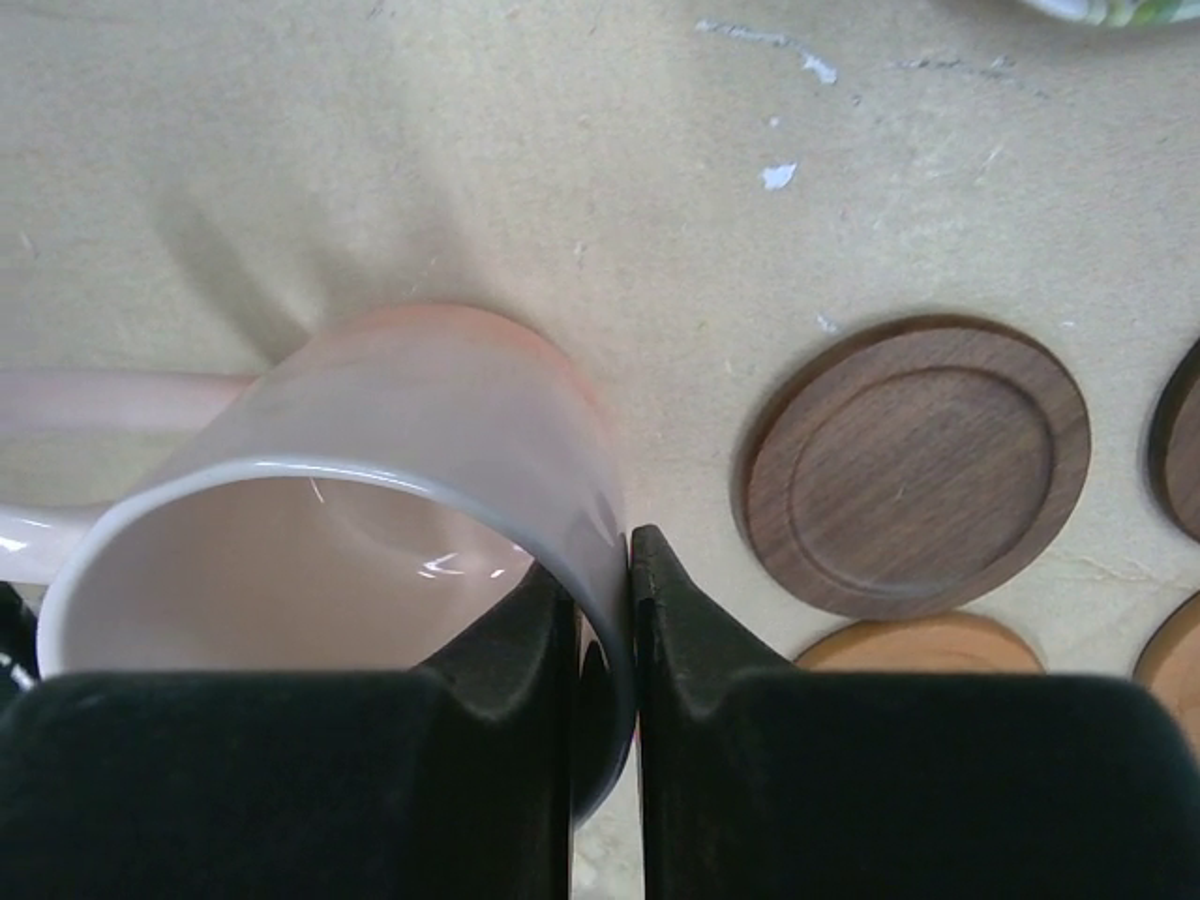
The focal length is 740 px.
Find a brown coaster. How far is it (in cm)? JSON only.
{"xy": [1169, 666], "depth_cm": 22.2}
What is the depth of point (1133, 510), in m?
0.20
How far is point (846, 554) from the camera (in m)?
0.20
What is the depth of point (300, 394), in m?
0.11
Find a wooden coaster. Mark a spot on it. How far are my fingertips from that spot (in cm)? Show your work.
Where the fingertips would meet: pixel (606, 538), depth: about 15.0 cm
Wooden coaster: pixel (919, 464), depth: about 18.7 cm
Ahead = object depth - fingertip depth = 18.7 - 15.0 = 3.7 cm
Right of the fingertips: about 8.0 cm
Down from the fingertips: about -1.5 cm
Distance = sqrt(ahead^2 + right^2 + down^2) = sqrt(3.7^2 + 8.0^2 + (-1.5)^2) = 8.9 cm
